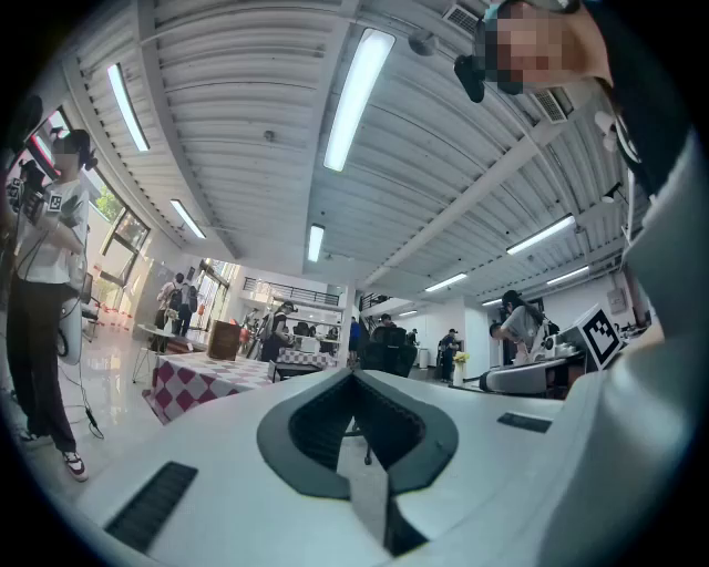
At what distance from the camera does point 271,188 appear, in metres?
2.155
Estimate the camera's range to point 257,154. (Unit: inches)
63.6
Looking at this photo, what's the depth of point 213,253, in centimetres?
390.2
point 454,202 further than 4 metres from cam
No
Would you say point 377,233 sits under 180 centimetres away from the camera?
No
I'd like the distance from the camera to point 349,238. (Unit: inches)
127.6
